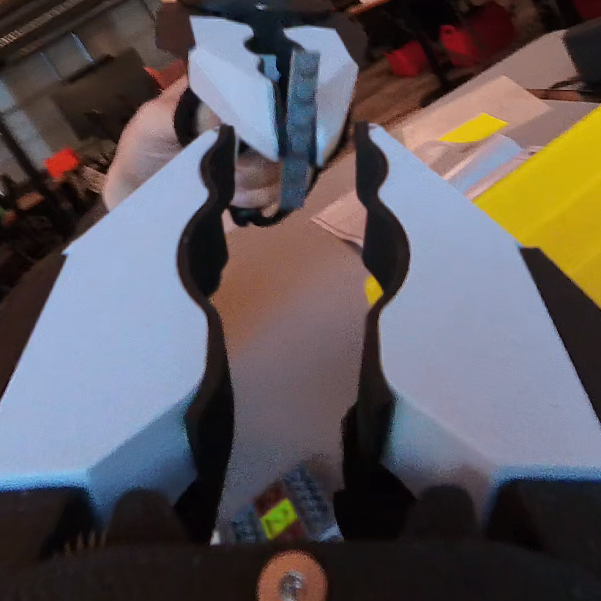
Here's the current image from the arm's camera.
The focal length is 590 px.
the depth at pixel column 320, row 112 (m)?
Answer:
roughly 0.180 m
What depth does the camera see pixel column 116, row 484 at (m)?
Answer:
roughly 0.070 m
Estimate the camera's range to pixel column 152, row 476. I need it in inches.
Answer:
roughly 2.9 in
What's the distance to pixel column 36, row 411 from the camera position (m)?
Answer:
roughly 0.074 m
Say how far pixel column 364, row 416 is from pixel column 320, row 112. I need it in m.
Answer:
roughly 0.123 m
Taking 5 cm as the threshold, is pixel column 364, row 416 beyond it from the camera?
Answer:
yes
